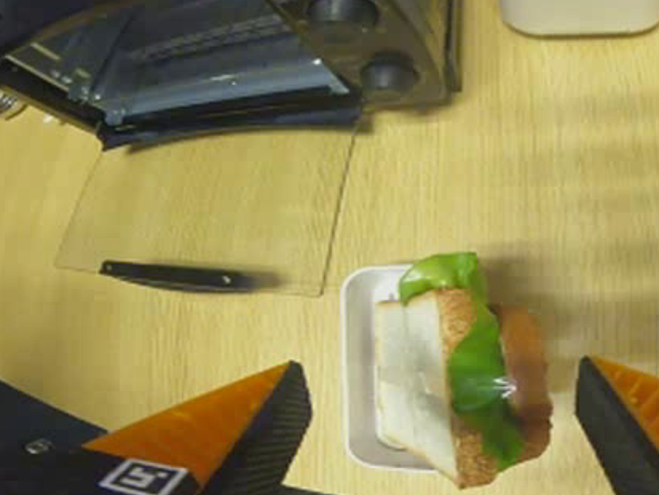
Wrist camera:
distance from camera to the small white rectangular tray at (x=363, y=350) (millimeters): 306
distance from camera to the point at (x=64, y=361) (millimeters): 450
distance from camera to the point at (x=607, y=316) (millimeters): 279
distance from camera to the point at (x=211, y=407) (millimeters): 131
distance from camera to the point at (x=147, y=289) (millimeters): 425
